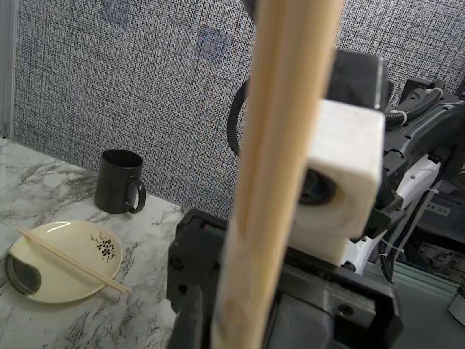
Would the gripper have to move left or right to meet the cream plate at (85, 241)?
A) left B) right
A
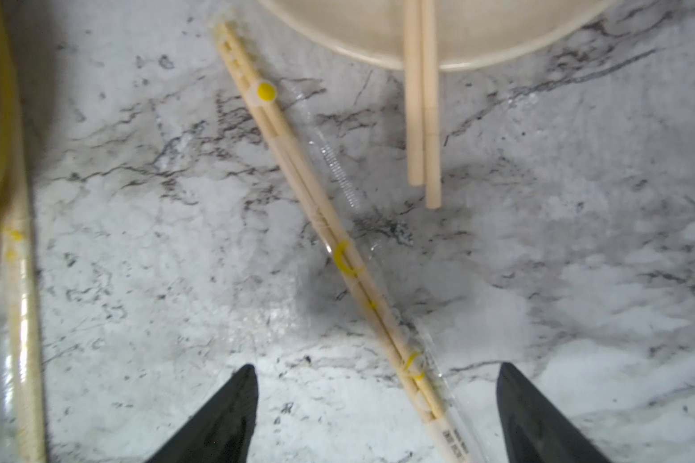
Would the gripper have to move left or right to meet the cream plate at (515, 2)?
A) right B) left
A
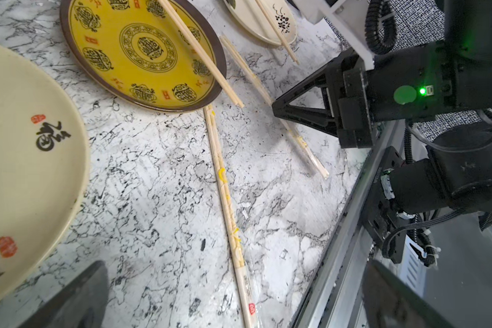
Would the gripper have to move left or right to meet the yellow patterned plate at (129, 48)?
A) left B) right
A
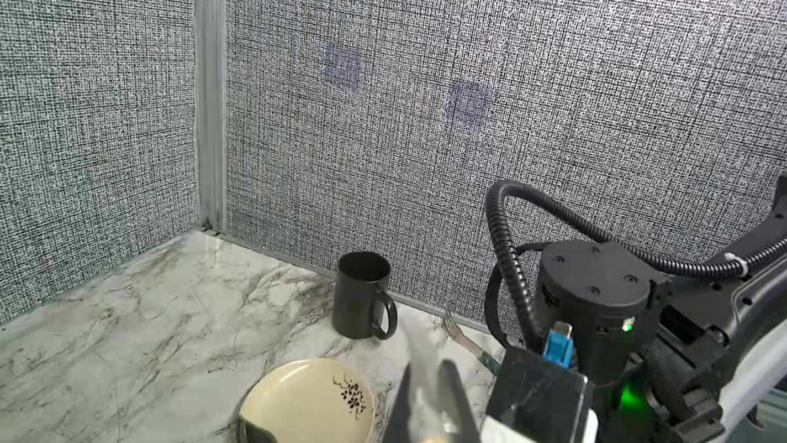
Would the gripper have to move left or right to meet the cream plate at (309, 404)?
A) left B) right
A
